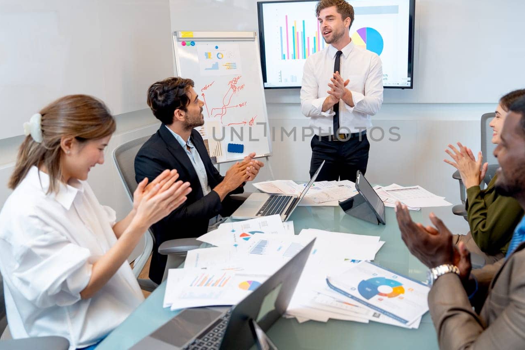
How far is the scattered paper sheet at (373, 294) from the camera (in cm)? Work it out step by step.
Opposite edges: (336, 270), (427, 311)
Real size: about 28.1 cm
Size in pixels = sqrt((427 - 336)^2 + (311 - 270)^2) = 100 px
Focal length: about 420 px
Distance = focal length * real size / size in pixels = 420 * 28.1 / 100 = 118.0 cm
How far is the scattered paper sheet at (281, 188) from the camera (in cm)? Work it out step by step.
Opposite edges: (253, 186), (304, 186)
Real size: about 26.2 cm
Size in pixels = 304 - 253 = 51 px
Distance = focal length * real size / size in pixels = 420 * 26.2 / 51 = 215.8 cm
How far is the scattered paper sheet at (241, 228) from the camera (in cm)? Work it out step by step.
Opposite edges: (197, 239), (284, 225)
Real size: about 34.3 cm
Size in pixels = sqrt((284 - 197)^2 + (239 - 225)^2) = 88 px
Distance = focal length * real size / size in pixels = 420 * 34.3 / 88 = 163.7 cm
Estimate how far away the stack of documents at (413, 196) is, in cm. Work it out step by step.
Opposite edges: (380, 197), (452, 204)
Real size: about 35.5 cm
Size in pixels = sqrt((452 - 380)^2 + (204 - 197)^2) = 72 px
Distance = focal length * real size / size in pixels = 420 * 35.5 / 72 = 207.1 cm
